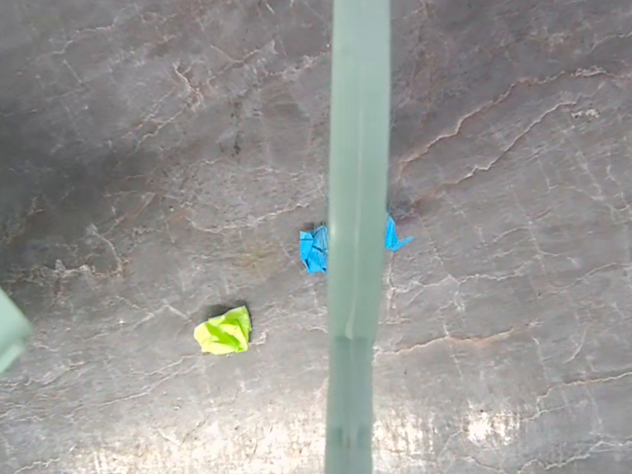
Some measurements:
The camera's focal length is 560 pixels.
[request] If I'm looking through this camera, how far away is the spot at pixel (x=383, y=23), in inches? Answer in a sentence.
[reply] From the lens, the spot at pixel (x=383, y=23) is about 3.7 inches away.
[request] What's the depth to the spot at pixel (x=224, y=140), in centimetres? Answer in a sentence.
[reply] From the lens, the spot at pixel (x=224, y=140) is about 27.9 centimetres away.
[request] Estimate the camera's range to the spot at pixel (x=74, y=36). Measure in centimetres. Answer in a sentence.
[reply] From the viewpoint of this photo, the spot at pixel (x=74, y=36) is 28.4 centimetres away.
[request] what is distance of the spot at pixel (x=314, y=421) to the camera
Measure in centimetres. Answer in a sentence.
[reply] From the viewpoint of this photo, the spot at pixel (x=314, y=421) is 28.2 centimetres away.
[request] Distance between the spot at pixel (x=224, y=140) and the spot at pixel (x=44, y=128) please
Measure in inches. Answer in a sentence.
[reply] Taking depth into account, the spot at pixel (x=224, y=140) and the spot at pixel (x=44, y=128) are 3.6 inches apart.
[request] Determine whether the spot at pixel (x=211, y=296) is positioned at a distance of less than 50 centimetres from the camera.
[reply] Yes.
